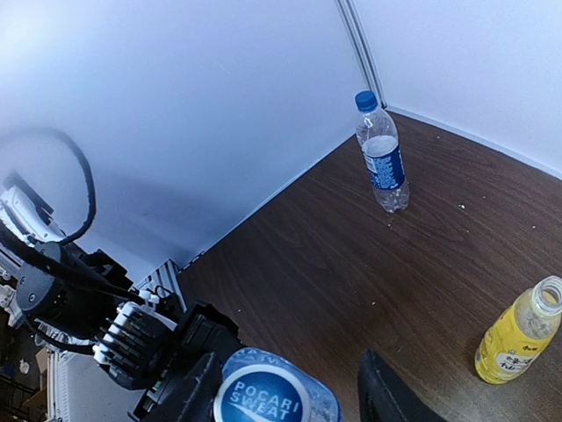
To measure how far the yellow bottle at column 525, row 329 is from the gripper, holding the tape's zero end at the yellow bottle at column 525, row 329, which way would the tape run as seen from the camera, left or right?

Left

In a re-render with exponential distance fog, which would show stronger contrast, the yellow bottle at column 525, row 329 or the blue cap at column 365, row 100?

The yellow bottle

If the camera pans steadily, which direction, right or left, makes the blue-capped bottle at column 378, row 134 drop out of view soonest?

Left

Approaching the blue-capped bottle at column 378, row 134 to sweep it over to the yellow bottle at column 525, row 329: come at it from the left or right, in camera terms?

Left

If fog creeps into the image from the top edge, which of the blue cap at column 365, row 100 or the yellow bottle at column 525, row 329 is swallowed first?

The blue cap

